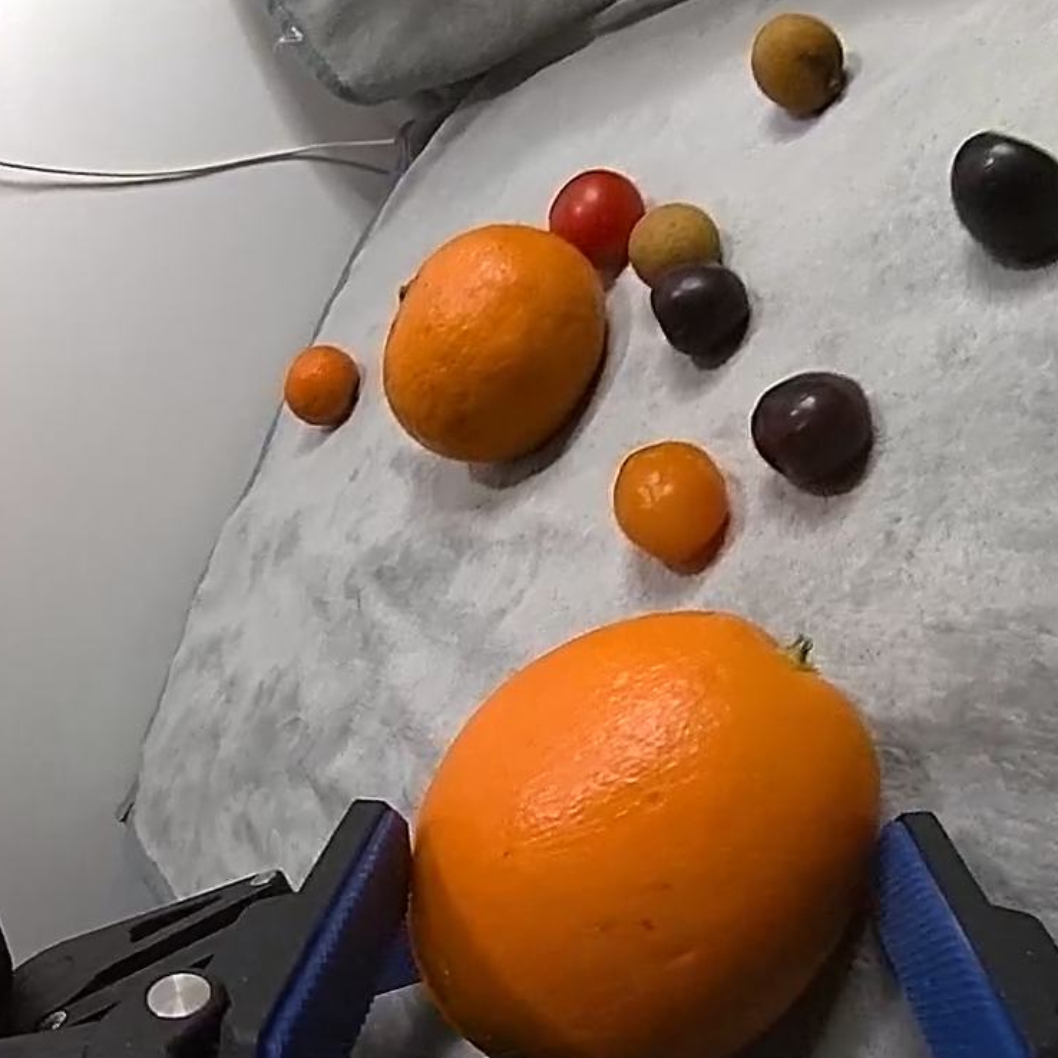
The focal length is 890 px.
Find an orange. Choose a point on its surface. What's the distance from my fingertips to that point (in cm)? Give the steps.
Where the fingertips would meet: at (640, 841), depth ≈ 12.9 cm
Orange: at (647, 827), depth ≈ 10.2 cm
Forward = object depth − fingertip depth = 10.2 − 12.9 = -2.7 cm
Right of the fingertips ≈ 0.1 cm
Down from the fingertips ≈ -0.9 cm
Total distance = √(forward² + right² + down²) = √((-2.7)² + 0.1² + (-0.9)²) = 2.8 cm
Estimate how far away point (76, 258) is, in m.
0.377
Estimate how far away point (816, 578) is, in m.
0.163
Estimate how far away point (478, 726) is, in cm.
12.5
